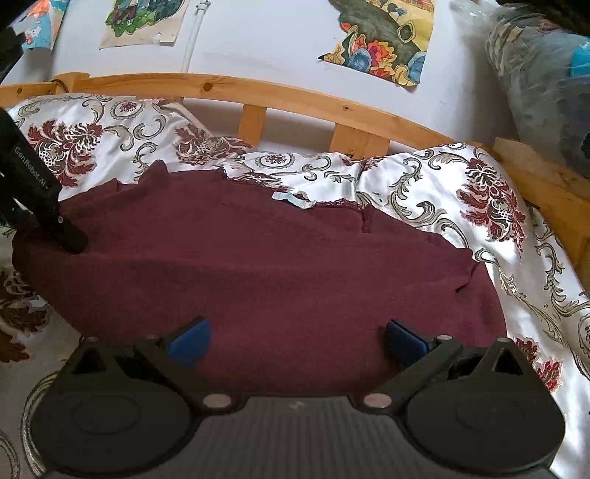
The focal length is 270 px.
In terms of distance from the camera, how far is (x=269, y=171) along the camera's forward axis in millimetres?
415

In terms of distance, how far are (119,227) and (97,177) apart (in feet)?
0.644

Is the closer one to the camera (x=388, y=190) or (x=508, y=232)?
(x=508, y=232)

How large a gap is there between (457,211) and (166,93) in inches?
23.20

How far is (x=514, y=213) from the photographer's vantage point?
1.043ft

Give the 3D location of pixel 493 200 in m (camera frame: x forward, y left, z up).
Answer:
(0.329, -0.295, 0.082)

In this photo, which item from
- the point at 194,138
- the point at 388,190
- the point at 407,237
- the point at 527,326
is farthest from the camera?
the point at 194,138

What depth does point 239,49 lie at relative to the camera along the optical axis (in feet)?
1.570

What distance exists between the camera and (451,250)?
0.853 feet

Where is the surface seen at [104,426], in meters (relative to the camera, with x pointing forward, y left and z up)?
(0.039, 0.042, -0.037)

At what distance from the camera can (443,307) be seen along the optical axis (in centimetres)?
16.0

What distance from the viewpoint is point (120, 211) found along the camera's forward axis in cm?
23.1

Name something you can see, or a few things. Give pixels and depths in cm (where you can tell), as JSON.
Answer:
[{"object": "wooden slatted bed rail", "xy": [258, 92], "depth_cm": 47.1}, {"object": "garment", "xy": [258, 266]}]

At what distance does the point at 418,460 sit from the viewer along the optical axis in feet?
0.120

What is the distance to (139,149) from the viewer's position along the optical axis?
0.398 metres

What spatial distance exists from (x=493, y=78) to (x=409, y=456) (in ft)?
2.688

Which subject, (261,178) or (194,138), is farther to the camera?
(194,138)

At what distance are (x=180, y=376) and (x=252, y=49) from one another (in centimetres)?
64.9
